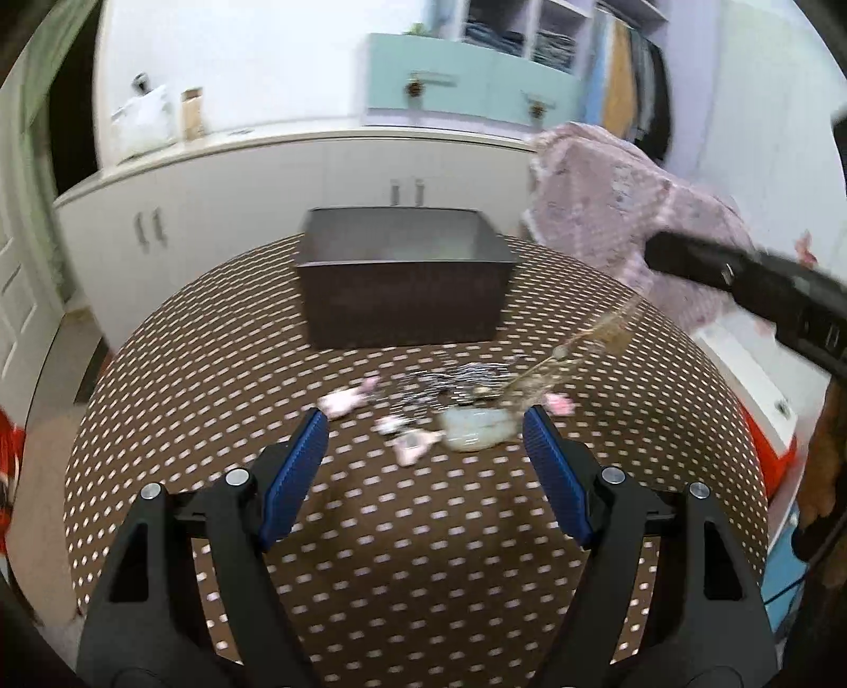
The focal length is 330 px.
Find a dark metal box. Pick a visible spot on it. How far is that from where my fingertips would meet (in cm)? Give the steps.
Where the fingertips would meet: pixel (425, 412), depth ≈ 13.1 cm
Dark metal box: pixel (384, 275), depth ≈ 18.5 cm
Forward = object depth - fingertip depth = 18.5 - 13.1 = 5.4 cm
Right of the fingertips ≈ -2.4 cm
Down from the fingertips ≈ -6.4 cm
Straight-line distance = √(forward² + right² + down²) = √(5.4² + (-2.4)² + (-6.4)²) = 8.7 cm
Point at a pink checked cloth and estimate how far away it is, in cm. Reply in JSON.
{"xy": [601, 199], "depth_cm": 73.4}
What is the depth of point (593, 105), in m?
0.80
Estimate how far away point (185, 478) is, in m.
0.13
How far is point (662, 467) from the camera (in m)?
0.16
